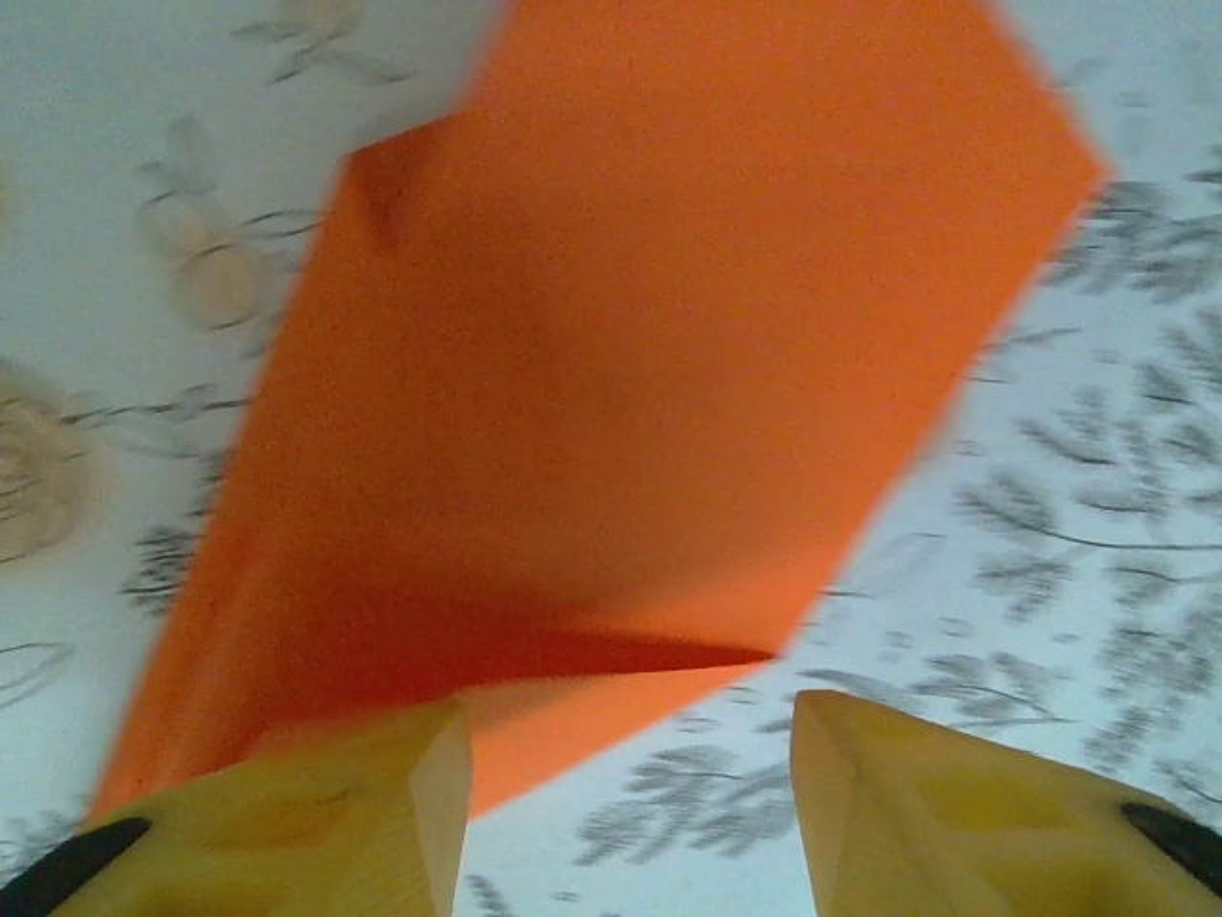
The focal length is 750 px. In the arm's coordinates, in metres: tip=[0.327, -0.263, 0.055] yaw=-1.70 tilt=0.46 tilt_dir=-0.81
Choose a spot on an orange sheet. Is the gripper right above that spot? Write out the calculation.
Orange sheet: at (634, 323)
Where the gripper would land: (567, 638)
Gap right in the image ~ 0.011 m
Gap up in the image ~ 0.054 m
Image right, in the arm's axes = (cos(yaw), sin(yaw)) = (cos(-1.70), sin(-1.70)) = (-0.129, -0.992)
Image up, in the arm's axes = (-sin(yaw), cos(yaw)) = (0.992, -0.129)
Move = gap right * image right + gap up * image up = 0.011 * (-0.129, -0.992) + 0.054 * (0.992, -0.129) = (0.052, -0.018) m
Target = tip + move = (0.327, -0.263) + (0.052, -0.018) = (0.379, -0.281) m
Distance to move = sqrt(0.052**2 + (-0.018)**2) = 0.055 m
Lined up (within 0.02 m)? 0.055 >= 0.02, so no
